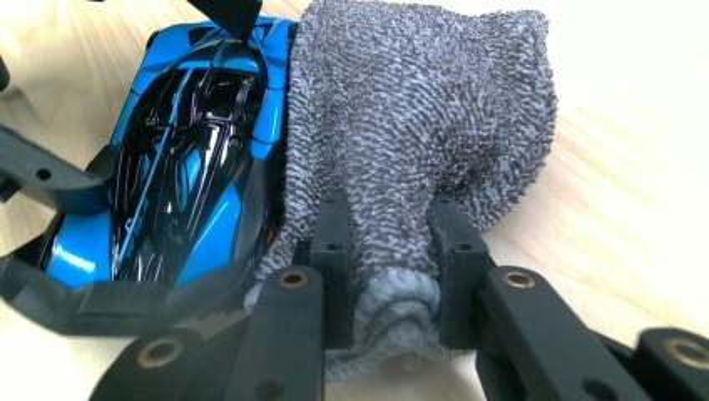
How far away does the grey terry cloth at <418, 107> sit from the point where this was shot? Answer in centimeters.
8.7 centimeters
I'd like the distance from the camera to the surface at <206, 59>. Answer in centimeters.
14.3 centimeters
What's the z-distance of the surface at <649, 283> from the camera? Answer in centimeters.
11.0 centimeters
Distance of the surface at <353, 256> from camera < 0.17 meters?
Yes
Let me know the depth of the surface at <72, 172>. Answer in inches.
3.6 inches
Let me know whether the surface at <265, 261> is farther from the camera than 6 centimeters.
Yes
